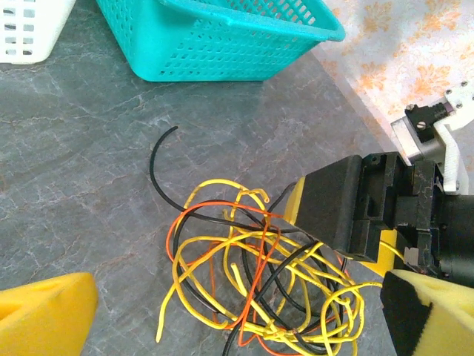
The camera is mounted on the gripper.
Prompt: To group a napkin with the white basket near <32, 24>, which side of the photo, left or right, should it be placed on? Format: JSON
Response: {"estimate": "left"}

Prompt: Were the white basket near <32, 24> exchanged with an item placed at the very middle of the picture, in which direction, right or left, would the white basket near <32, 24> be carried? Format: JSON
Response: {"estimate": "right"}

